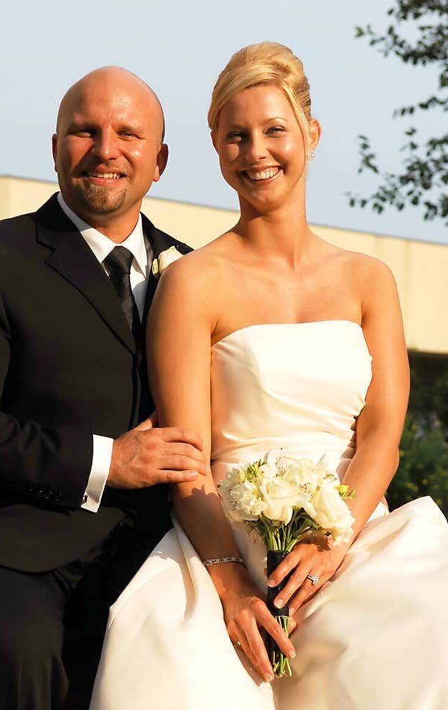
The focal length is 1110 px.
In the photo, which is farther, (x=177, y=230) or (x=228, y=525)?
(x=177, y=230)

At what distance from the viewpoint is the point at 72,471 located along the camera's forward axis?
3.68 metres

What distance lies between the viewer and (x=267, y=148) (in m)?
4.06

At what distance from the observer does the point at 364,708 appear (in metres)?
3.18

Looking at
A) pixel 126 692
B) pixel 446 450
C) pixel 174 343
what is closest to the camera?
pixel 126 692

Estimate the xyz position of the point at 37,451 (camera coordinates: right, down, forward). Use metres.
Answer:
(-0.62, 0.32, 3.66)

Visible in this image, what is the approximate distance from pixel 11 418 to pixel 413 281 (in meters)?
18.2

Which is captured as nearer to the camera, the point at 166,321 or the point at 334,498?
the point at 334,498

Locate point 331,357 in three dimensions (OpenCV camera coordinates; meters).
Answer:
(0.39, 0.01, 4.06)

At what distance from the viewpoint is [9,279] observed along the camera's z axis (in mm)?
3894

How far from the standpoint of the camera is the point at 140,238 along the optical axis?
4384 mm

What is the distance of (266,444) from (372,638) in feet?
2.98

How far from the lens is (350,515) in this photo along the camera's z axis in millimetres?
3406

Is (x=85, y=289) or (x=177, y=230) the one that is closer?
(x=85, y=289)

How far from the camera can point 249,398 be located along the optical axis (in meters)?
4.01

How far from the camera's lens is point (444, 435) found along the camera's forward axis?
46.0ft

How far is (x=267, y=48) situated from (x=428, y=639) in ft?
7.21

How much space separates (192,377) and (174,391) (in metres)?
0.09

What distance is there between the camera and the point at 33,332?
3869 millimetres

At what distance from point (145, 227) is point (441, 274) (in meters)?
17.9

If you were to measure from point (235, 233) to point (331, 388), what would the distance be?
0.74m

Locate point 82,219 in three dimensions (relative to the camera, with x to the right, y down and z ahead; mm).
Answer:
(-540, -518, 4254)

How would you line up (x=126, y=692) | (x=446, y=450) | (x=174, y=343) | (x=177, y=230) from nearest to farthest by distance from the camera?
1. (x=126, y=692)
2. (x=174, y=343)
3. (x=446, y=450)
4. (x=177, y=230)
